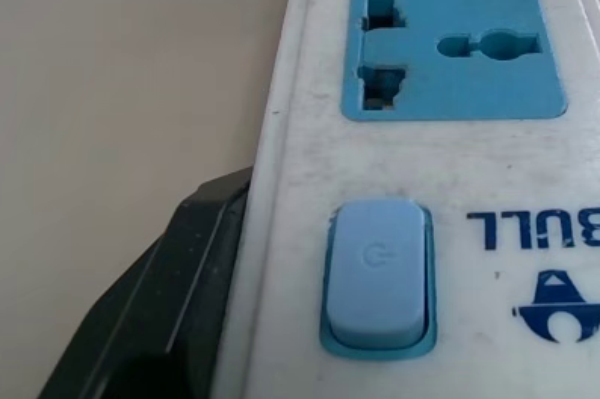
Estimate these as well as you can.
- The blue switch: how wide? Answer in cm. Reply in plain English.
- It's about 1.2 cm across.
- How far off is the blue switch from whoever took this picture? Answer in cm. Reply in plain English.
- 6.5 cm or so.
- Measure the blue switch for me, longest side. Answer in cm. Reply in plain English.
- 1.8 cm end to end.
